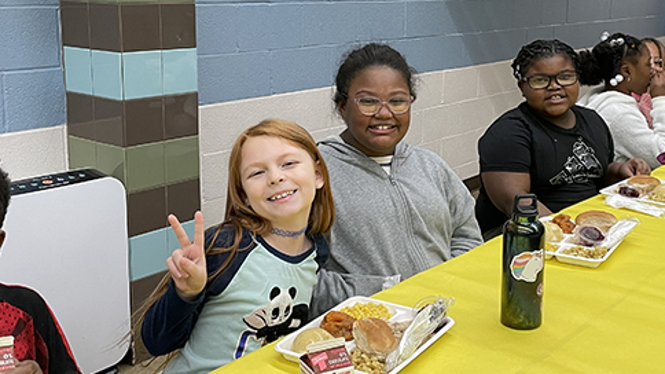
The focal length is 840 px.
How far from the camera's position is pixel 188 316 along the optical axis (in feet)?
5.25

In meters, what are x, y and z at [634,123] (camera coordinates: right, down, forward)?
(1.15, -0.24, 3.14)

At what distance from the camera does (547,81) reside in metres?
2.74

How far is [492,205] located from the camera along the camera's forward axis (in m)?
2.88

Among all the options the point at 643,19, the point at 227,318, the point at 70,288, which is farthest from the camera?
the point at 643,19

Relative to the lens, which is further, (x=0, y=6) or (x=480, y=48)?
(x=480, y=48)

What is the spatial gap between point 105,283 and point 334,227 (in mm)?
917

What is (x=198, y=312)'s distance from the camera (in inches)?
65.8

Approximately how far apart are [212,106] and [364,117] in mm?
1235

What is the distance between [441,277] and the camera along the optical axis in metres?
1.78

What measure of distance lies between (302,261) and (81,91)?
1.31 metres

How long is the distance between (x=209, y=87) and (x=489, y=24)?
7.29ft

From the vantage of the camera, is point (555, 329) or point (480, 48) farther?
point (480, 48)

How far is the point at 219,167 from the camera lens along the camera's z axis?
10.8ft

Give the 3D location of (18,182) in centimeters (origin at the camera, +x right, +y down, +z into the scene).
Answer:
(-89, -1, 245)

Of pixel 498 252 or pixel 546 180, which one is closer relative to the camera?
pixel 498 252

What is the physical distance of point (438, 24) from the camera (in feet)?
14.6

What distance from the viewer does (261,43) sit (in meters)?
3.40

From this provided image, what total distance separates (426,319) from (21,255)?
4.56ft

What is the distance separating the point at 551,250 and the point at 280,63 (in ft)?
6.22

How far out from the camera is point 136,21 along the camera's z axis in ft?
8.87

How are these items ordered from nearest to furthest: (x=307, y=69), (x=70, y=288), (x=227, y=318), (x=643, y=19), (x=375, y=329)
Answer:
(x=375, y=329) → (x=227, y=318) → (x=70, y=288) → (x=307, y=69) → (x=643, y=19)

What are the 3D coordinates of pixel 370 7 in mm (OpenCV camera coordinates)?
(178, -831, 3936)
